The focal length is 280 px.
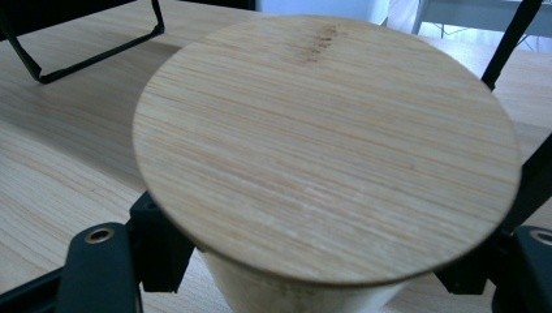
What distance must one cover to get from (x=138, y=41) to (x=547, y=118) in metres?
0.51

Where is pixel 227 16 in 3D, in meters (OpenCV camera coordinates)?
(-0.087, -0.257, 0.514)

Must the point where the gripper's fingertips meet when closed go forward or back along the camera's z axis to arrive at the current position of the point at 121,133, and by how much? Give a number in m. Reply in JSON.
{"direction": "forward", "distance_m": 0.147}

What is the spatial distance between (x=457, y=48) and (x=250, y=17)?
0.33 metres

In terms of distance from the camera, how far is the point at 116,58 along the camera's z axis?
1.265 feet

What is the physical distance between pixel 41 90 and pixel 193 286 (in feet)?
1.03

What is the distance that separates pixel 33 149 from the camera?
0.24 meters

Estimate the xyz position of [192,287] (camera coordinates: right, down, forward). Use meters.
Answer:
(-0.046, 0.072, 0.156)

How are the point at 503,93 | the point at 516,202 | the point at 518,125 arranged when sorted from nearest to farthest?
the point at 516,202 < the point at 518,125 < the point at 503,93

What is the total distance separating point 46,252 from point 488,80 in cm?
39.6

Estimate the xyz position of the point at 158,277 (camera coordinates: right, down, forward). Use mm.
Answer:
(-31, 32, 74)

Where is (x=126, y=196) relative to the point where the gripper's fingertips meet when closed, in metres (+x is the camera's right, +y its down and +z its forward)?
(-0.116, 0.020, 0.092)

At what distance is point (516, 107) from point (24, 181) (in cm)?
44.4

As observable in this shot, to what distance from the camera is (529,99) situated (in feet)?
0.95

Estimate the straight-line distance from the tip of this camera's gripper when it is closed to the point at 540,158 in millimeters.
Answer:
110

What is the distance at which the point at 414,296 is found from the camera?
150 mm

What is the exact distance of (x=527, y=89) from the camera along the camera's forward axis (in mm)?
305

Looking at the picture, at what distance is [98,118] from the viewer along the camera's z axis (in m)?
0.28

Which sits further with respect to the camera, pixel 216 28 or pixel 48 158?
pixel 216 28

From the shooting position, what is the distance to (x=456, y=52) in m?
0.38

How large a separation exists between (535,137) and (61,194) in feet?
1.27

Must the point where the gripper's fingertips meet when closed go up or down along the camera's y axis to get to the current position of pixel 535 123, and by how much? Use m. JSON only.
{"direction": "up", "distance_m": 0.039}

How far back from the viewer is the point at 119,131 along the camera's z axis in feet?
0.86

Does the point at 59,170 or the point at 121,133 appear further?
the point at 121,133

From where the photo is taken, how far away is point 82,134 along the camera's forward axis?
0.26 m

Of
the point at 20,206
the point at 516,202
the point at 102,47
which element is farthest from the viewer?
the point at 102,47

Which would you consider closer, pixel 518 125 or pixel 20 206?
pixel 20 206
